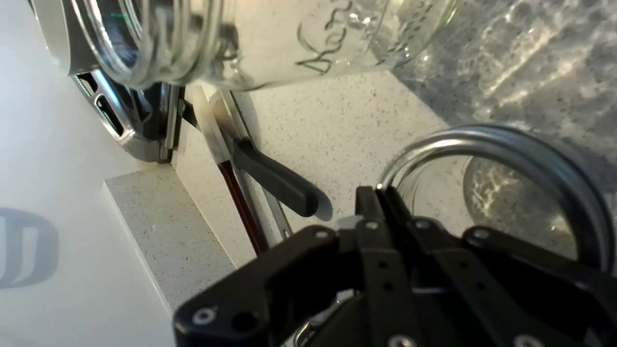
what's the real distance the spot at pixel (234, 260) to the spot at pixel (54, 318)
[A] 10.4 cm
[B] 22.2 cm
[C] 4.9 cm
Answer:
B
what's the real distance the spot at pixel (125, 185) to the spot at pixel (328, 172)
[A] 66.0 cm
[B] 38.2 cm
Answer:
B
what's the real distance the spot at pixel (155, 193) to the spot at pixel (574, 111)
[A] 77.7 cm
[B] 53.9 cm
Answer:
B
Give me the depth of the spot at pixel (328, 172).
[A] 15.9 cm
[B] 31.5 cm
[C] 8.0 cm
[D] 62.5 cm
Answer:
B
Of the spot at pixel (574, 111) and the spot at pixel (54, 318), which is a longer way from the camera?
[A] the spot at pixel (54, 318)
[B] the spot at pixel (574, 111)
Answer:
A
